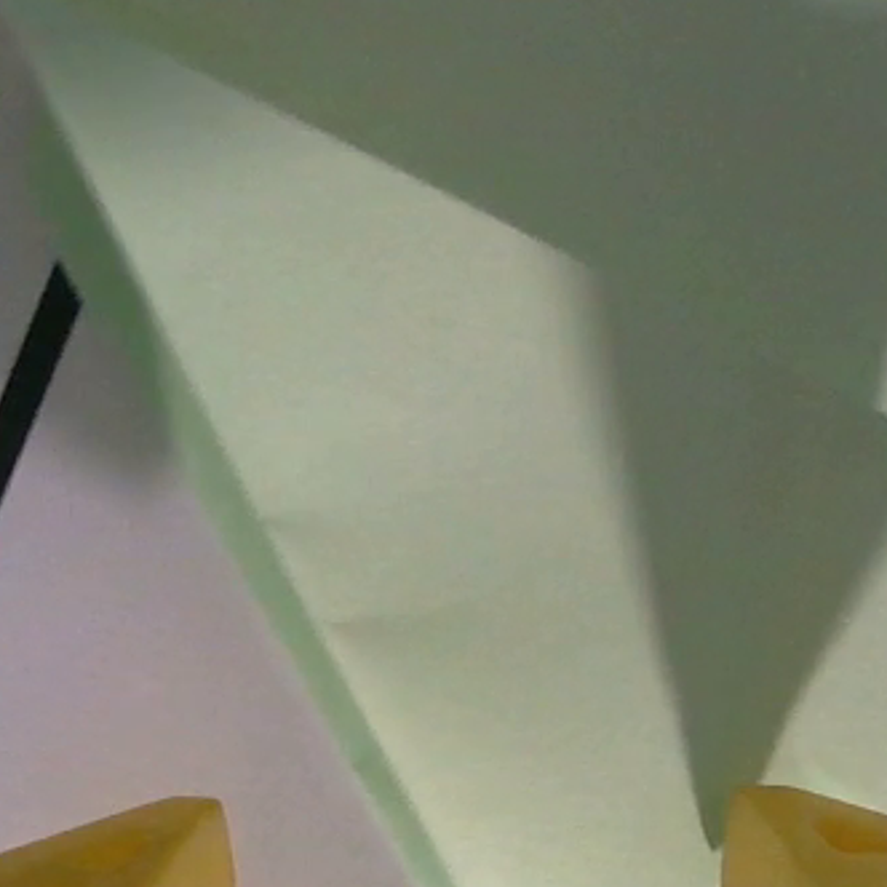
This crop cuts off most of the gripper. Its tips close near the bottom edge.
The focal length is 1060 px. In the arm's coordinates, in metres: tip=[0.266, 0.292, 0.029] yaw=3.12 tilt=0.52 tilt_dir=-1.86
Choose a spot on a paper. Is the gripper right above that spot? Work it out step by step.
Paper: pixel (567, 613)
Spot straight below the gripper: (445, 795)
Gap right in the image ≈ 0.014 m
Gap up in the image ≈ 0.018 m
Image right, in the arm's axes = (cos(yaw), sin(yaw)) = (cos(3.12), sin(3.12)) = (-1.000, 0.022)
Image up, in the arm's axes = (-sin(yaw), cos(yaw)) = (-0.022, -1.000)
Move = gap right * image right + gap up * image up = 0.014 * (-1.000, 0.022) + 0.018 * (-0.022, -1.000) = (-0.014, -0.018) m
Target = tip + move = (0.266, 0.292) + (-0.014, -0.018) = (0.252, 0.274) m
Distance to move = sqrt((-0.014)^2 + (-0.018)^2) = 0.023 m
Lined up (within 0.02 m)? 0.023 >= 0.02, so no
